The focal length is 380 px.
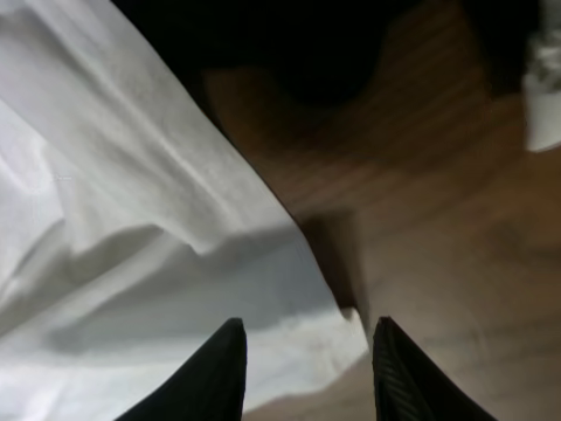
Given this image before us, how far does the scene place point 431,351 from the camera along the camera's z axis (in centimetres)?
16.5

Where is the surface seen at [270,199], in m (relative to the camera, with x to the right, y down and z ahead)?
(-0.004, -0.005, 0.158)

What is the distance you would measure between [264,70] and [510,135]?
0.322 feet

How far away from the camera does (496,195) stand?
145mm

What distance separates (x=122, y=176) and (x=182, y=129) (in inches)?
1.12

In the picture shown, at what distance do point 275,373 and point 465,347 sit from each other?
0.085 meters

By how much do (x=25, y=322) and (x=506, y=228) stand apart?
0.193 metres

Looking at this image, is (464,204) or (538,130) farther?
(464,204)

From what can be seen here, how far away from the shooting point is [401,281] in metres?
0.159

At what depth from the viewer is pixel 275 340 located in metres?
0.155

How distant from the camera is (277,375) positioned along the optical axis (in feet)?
0.528

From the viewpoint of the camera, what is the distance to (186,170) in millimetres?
153

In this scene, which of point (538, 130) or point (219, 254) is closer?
point (538, 130)

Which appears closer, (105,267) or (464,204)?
(464,204)

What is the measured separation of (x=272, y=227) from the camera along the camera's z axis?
0.526 ft

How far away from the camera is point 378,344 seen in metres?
0.088

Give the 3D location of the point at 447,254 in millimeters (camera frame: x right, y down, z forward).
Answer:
(70, 18, 154)
